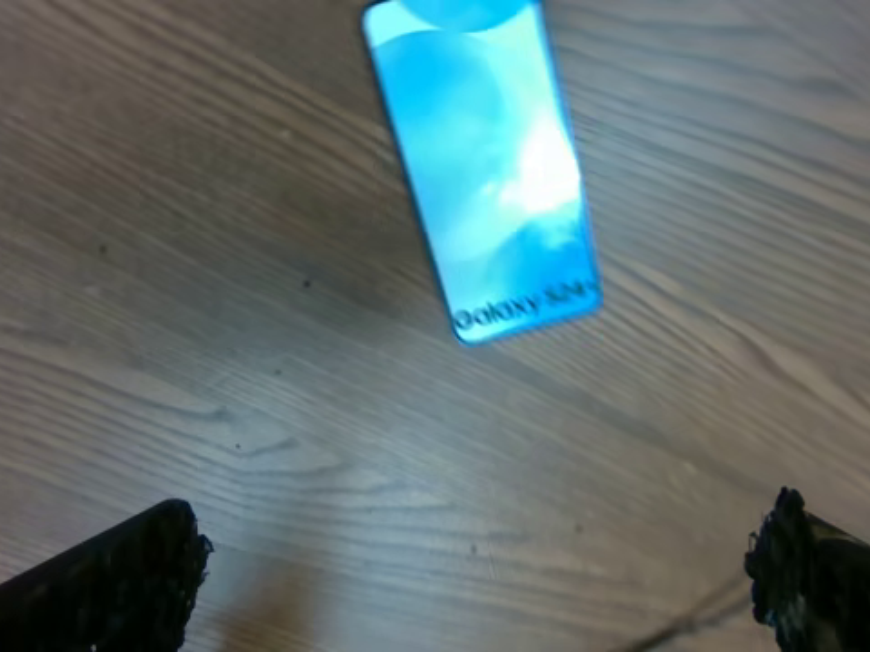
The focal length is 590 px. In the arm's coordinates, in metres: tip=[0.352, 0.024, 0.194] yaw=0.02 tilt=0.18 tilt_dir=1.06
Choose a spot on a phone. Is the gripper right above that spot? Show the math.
Phone: at (461, 55)
Where the gripper would land: (449, 278)
Error right in the picture ≈ 0.006 m
Error up in the picture ≈ 0.097 m
Picture right, in the arm's axes = (cos(yaw), sin(yaw)) = (cos(0.02), sin(0.02)) = (1.000, 0.020)
Picture up, in the arm's axes = (-sin(yaw), cos(yaw)) = (-0.020, 1.000)
Move = error right × picture right + error up × picture up = 0.006 × (1.000, 0.020) + 0.097 × (-0.020, 1.000) = (0.004, 0.097) m
Target = tip + move = (0.352, 0.024) + (0.004, 0.097) = (0.356, 0.121) m
Length of the move = √(0.004² + 0.097²) = 0.097 m
Lined up (within 0.02 m)? 0.097 ≥ 0.02, so no
